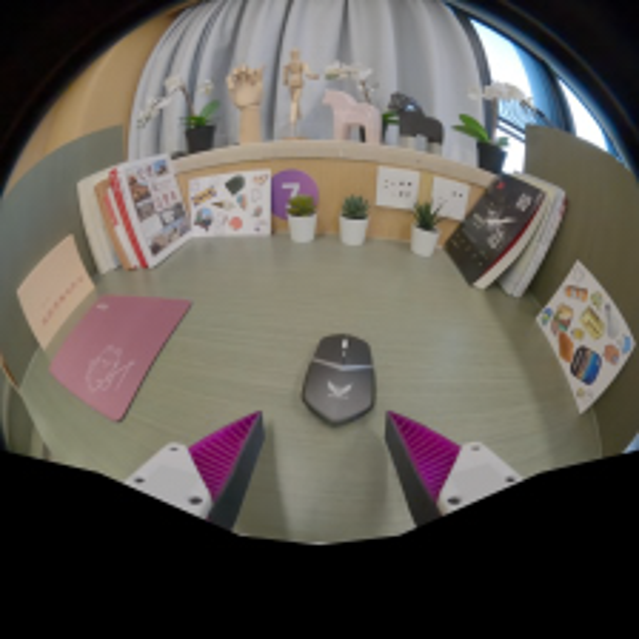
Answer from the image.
**Question:** Need the camera-distance difference: the spot at x=372, y=346 minus the spot at x=278, y=380. Roughly is fine. Spell it out.
**Answer:** thirty-nine millimetres

**Question:** Tell me how far into the scene the spot at x=232, y=278 sits, measured from the camera. Roughly is fine. Spell it out.
**Answer:** three hundred ninety-one millimetres

**Question:** Depth estimate for the spot at x=161, y=269, please. Roughly is fine. Spell it out.
**Answer:** four hundred twenty-seven millimetres

**Question:** Depth of the spot at x=255, y=183 from the viewer? Roughly is fine. Spell it out.
**Answer:** four hundred seventy-one millimetres

**Question:** The spot at x=346, y=226 to the spot at x=255, y=183, how far? Roughly is fine. Spell it out.
**Answer:** two hundred twenty-one millimetres

**Question:** please estimate depth for the spot at x=346, y=226
Roughly is fine. Spell it out.
**Answer:** four hundred sixty-nine millimetres

